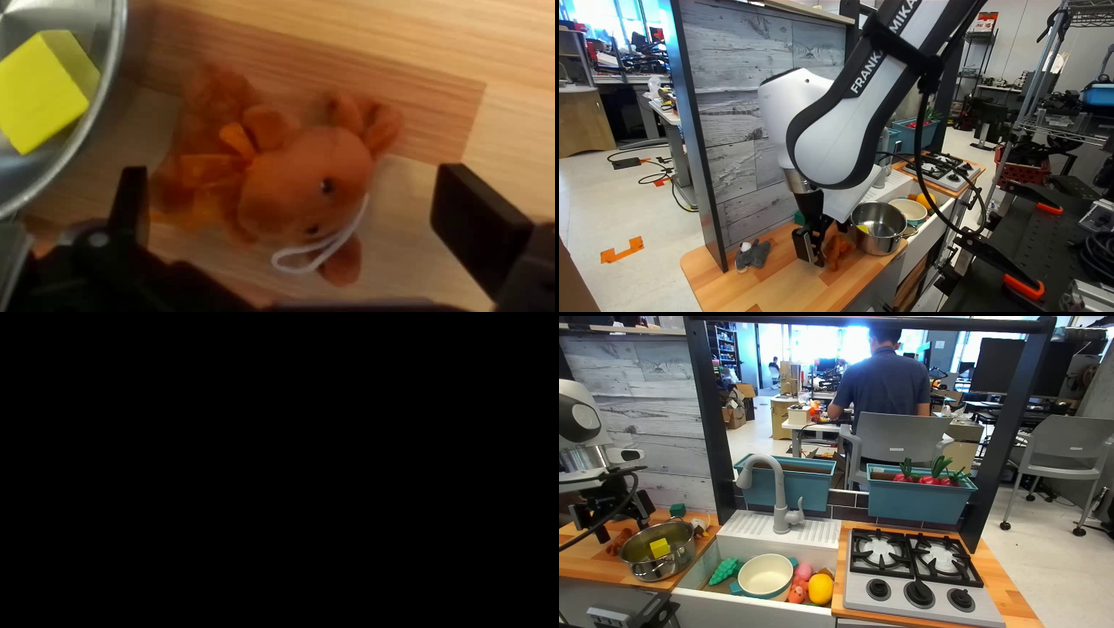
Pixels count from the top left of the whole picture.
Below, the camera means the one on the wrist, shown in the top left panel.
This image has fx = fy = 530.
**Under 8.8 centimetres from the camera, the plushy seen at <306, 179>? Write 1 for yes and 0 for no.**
0

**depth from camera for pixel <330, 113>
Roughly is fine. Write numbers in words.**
Nineteen centimetres

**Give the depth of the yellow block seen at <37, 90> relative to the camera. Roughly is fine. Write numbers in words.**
Seventeen centimetres

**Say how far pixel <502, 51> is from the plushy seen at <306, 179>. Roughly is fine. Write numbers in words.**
Eight centimetres

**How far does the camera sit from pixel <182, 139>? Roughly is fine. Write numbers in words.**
Nineteen centimetres

